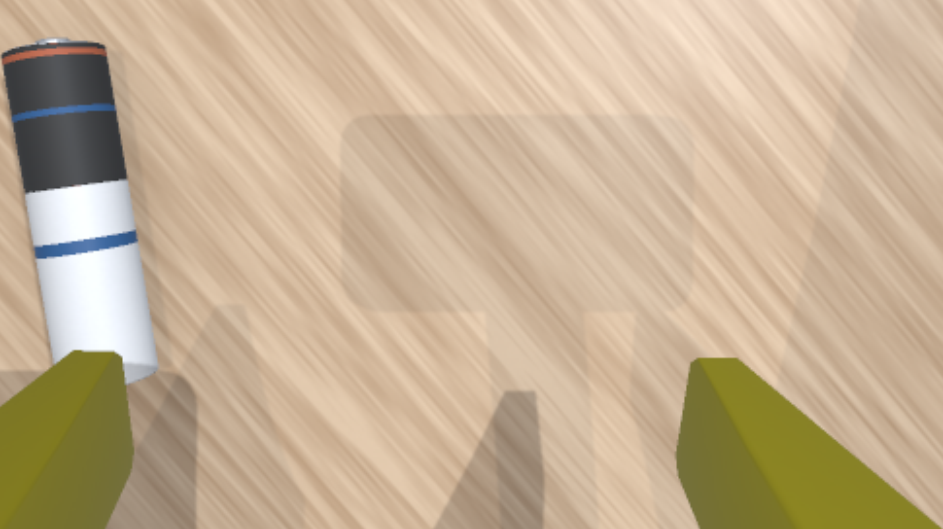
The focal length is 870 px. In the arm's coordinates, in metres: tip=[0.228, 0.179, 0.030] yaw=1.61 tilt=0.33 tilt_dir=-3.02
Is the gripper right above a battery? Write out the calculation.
Battery: pixel (80, 201)
Going straight down, the gripper lands at: (417, 327)
Error right in the image ~ -0.048 m
Error up in the image ~ 0.020 m
Image right, in the arm's axes = (cos(yaw), sin(yaw)) = (cos(1.61), sin(1.61)) = (-0.039, 0.999)
Image up, in the arm's axes = (-sin(yaw), cos(yaw)) = (-0.999, -0.039)
Move = error right * image right + error up * image up = -0.048 * (-0.039, 0.999) + 0.020 * (-0.999, -0.039) = (-0.018, -0.049) m
Goal = tip + move = (0.228, 0.179) + (-0.018, -0.049) = (0.210, 0.130) m
Distance to move = sqrt((-0.018)**2 + (-0.049)**2) = 0.052 m
Lined up (within 0.02 m)? 0.052 >= 0.02, so no
